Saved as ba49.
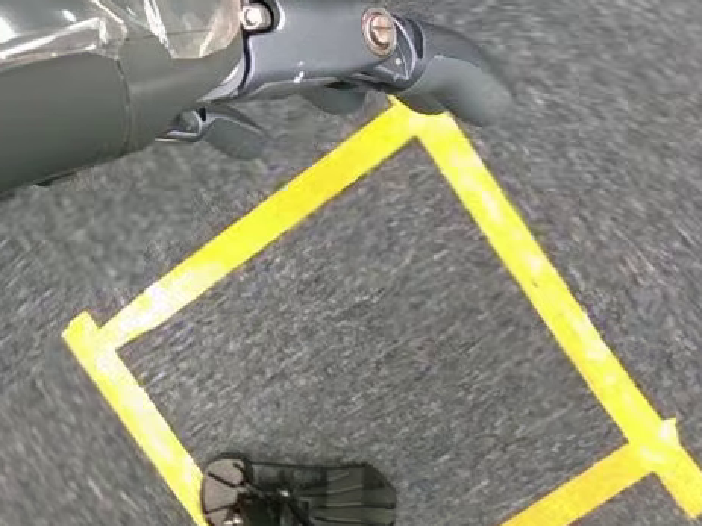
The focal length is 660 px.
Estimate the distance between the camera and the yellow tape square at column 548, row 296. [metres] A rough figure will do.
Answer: 0.46
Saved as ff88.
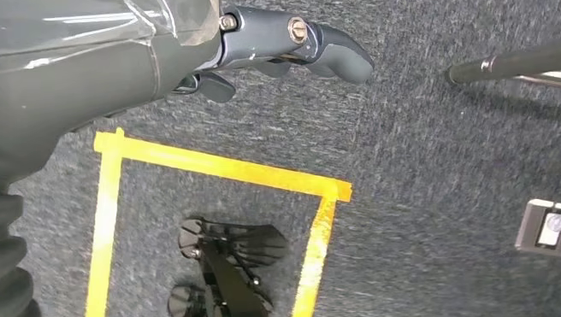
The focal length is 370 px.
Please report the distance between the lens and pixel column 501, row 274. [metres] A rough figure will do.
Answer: 0.53
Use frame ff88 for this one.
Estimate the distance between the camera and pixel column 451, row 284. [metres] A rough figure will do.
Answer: 0.54
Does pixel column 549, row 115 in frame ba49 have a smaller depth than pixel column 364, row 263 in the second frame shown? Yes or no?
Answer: Yes.
